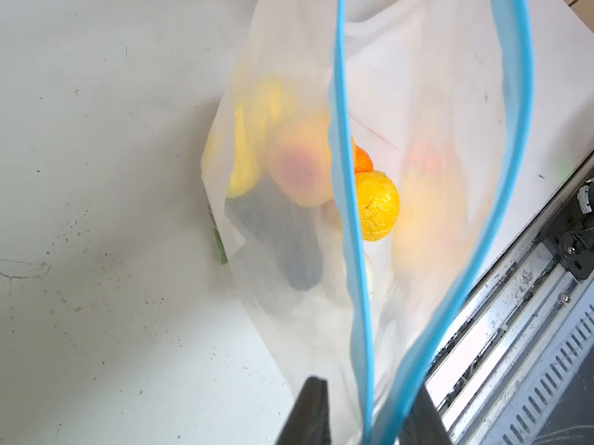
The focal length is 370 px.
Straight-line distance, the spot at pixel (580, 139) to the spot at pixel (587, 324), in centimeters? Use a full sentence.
Measured point to point, the spot at pixel (580, 139) and the spot at pixel (587, 324) are 23.4 centimeters apart.

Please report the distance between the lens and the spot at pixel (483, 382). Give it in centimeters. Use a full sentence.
In this image, the depth of the spot at pixel (483, 382) is roughly 35.6 centimeters.

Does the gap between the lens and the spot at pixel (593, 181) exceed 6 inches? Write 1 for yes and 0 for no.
1

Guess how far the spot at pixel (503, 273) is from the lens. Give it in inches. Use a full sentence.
From where the picture was taken, the spot at pixel (503, 273) is about 15.2 inches away.

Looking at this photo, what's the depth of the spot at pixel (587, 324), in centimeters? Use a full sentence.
The distance between the lens and the spot at pixel (587, 324) is 37.5 centimeters.

